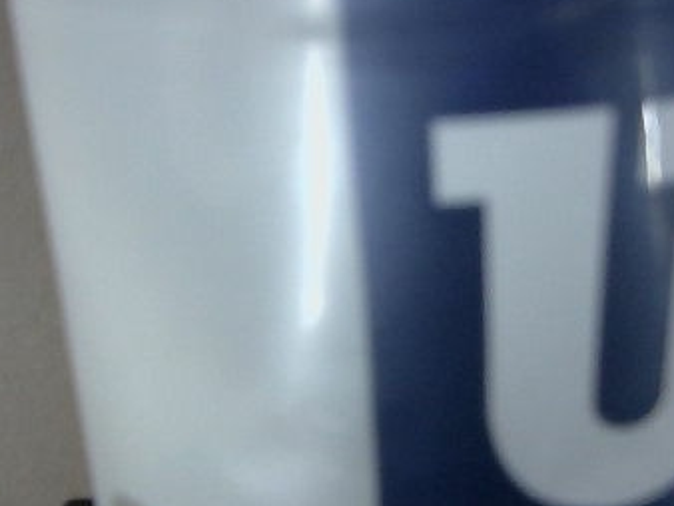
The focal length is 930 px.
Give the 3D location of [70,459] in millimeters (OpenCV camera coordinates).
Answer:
(-43, 33, 153)

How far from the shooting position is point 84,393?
0.145 meters

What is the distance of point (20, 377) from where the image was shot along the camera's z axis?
0.146 meters

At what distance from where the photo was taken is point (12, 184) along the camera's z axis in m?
0.133

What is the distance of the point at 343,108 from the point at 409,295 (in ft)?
0.089

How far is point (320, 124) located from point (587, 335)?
5.0cm

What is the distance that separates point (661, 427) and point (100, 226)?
89mm

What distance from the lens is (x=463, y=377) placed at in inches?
5.19

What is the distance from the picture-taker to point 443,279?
0.128 m

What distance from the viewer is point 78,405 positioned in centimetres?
14.9

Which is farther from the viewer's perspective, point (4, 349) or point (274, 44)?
point (4, 349)

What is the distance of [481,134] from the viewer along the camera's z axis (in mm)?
126

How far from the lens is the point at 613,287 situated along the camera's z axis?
13.5cm

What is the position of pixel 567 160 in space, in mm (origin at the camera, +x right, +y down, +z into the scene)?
(32, -13, 128)

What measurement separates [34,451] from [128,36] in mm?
71

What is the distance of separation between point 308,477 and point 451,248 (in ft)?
0.121

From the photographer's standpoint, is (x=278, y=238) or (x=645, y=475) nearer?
(x=278, y=238)

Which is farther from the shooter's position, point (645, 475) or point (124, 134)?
point (645, 475)

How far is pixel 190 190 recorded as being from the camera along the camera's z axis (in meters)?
0.125

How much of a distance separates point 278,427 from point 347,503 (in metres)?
0.014

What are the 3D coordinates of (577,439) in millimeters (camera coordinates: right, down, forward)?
(35, 27, 140)
